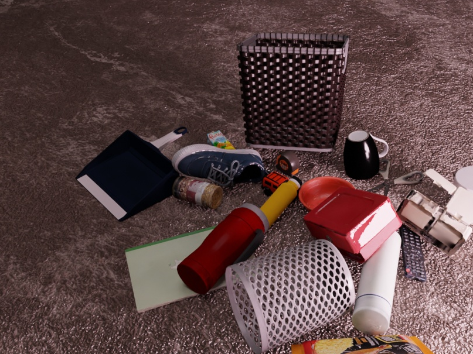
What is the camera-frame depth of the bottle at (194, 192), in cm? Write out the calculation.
Edges: (173, 184), (222, 199)
True span across the line of sight ≈ 11.8 cm
Span in the image = √((222 − 173)² + (199 − 184)²) = 51 px
Focal length ≈ 540 px
Distance from the camera = focal length × true span / span in the image = 540 × 11.8 / 51 = 124.9 cm
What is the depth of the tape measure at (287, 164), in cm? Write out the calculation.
Edges: (287, 150), (287, 175)
True span across the line of sight ≈ 6.2 cm
Span in the image = 175 − 150 = 25 px
Distance from the camera = focal length × true span / span in the image = 540 × 6.2 / 25 = 133.9 cm
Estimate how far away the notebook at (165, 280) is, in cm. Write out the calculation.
Edges: (124, 252), (214, 227)
True span across the line of sight ≈ 19.2 cm
Span in the image = √((214 − 124)² + (252 − 227)²) = 93 px
Distance from the camera = focal length × true span / span in the image = 540 × 19.2 / 93 = 111.5 cm
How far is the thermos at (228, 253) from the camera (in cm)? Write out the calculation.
Edges: (262, 211), (187, 287)
True span across the line of sight ≈ 21.0 cm
Span in the image = √((262 − 187)² + (287 − 211)²) = 107 px
Distance from the camera = focal length × true span / span in the image = 540 × 21.0 / 107 = 106.0 cm
